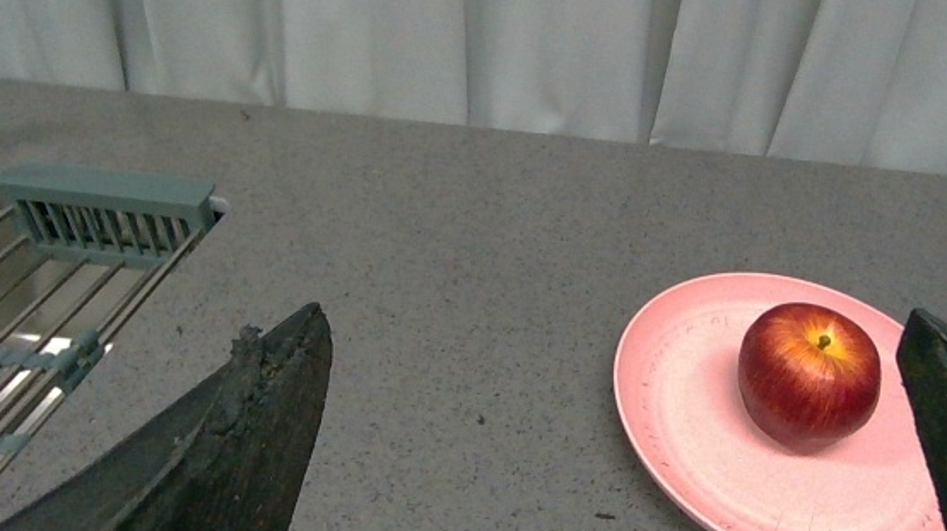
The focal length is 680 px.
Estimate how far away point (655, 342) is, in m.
0.468
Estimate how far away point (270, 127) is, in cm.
73.4
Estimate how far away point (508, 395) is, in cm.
44.5
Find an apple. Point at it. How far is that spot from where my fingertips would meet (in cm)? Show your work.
Where the fingertips would meet: pixel (615, 328), depth ≈ 10.2 cm
Apple: pixel (807, 364), depth ≈ 38.1 cm
Forward = object depth - fingertip depth = 38.1 - 10.2 = 27.9 cm
Right of the fingertips ≈ 13.6 cm
Down from the fingertips ≈ 7.1 cm
Distance = √(forward² + right² + down²) = √(27.9² + 13.6² + 7.1²) = 31.8 cm
